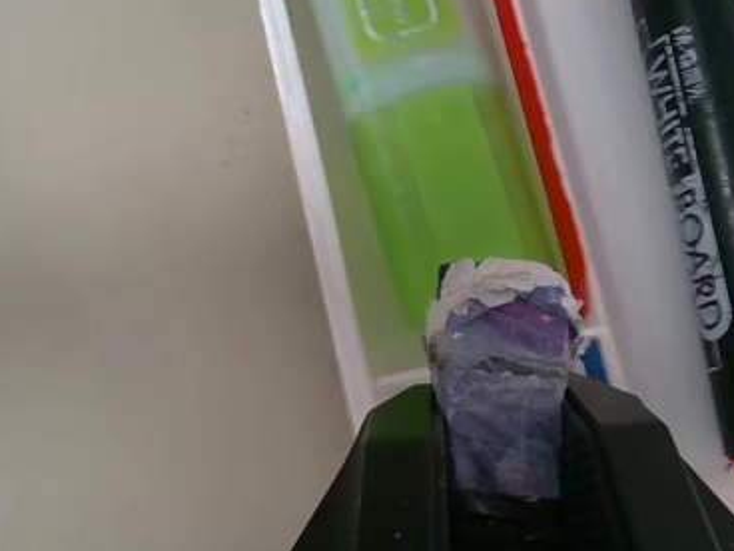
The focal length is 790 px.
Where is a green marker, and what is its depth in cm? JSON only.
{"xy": [443, 160], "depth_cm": 13.6}
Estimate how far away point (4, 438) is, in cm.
14.0
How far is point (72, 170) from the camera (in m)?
0.148
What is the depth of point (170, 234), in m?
0.146
